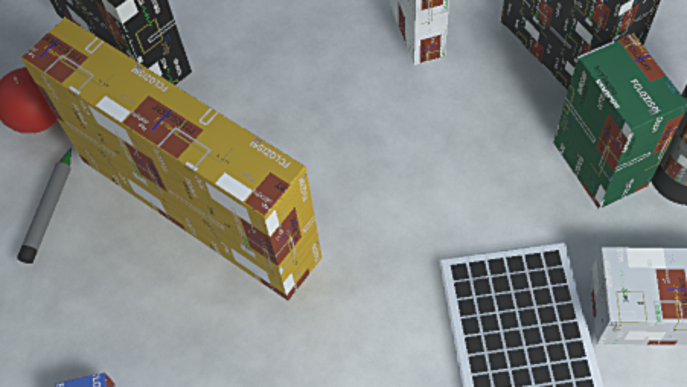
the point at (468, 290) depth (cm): 92.1
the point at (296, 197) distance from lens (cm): 81.0
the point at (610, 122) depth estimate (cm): 86.2
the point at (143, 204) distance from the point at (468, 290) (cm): 35.7
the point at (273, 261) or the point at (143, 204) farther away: point at (143, 204)
